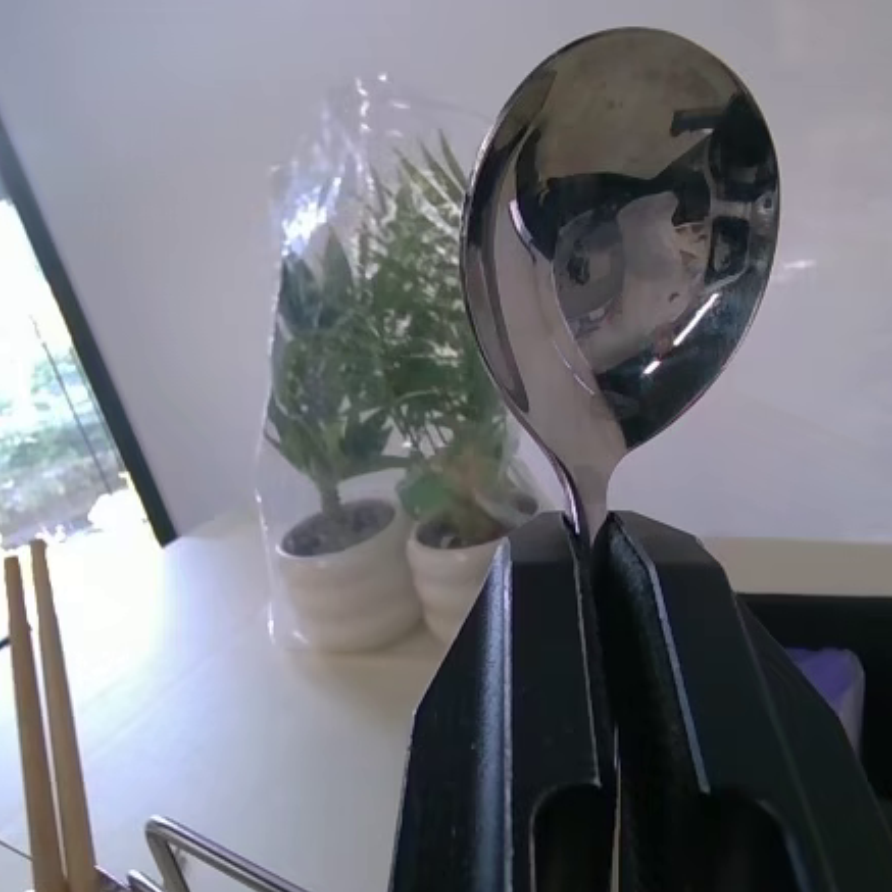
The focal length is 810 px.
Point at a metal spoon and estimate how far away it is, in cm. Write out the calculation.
Position in the image: (623, 213)
Opposite edges: (498, 386), (736, 78)
Apparent size = sqrt((736 - 498)**2 + (386 - 78)**2) = 389 px
True size ~ 5.0 cm
Depth = focal length * true size / apparent size = 810 * 5.0 / 389 = 10.4 cm
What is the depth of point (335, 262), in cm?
48.2
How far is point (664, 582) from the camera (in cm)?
7.4
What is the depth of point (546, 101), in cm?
9.9
